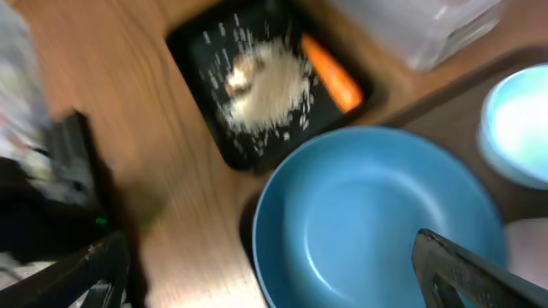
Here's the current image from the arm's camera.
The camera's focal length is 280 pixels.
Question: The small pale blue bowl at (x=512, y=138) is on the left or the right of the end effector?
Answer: Right

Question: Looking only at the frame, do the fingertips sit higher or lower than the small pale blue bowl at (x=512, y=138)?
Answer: Lower

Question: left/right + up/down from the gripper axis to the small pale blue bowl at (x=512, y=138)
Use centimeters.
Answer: Right 24.6 cm, down 3.2 cm

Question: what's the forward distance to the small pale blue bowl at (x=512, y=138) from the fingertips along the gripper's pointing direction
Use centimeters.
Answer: ~19.3 cm

